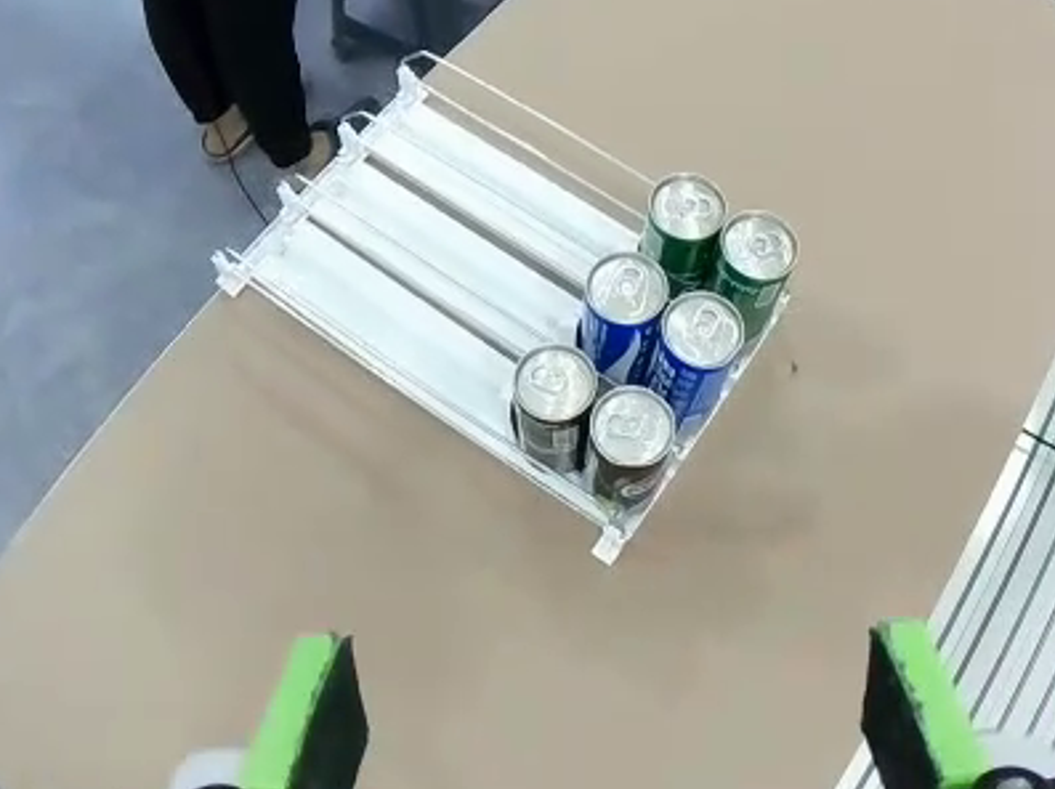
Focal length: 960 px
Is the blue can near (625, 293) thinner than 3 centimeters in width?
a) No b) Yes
a
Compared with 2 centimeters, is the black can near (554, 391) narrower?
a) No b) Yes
a
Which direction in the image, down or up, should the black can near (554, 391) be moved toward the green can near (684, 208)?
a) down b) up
b
